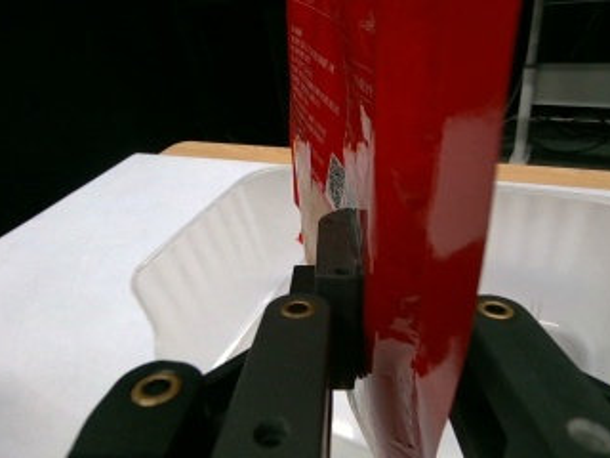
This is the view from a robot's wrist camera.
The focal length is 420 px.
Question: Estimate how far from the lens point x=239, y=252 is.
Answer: Approx. 286mm.

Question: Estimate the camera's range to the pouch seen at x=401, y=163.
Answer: Approx. 50mm.

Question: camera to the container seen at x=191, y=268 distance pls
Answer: Approx. 254mm.

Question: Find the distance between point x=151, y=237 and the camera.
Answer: Approx. 421mm.

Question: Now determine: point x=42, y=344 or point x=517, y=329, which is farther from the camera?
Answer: Point x=42, y=344.

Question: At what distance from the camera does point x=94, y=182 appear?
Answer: Approx. 560mm.

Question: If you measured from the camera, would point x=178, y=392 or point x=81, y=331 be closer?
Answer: Point x=178, y=392.

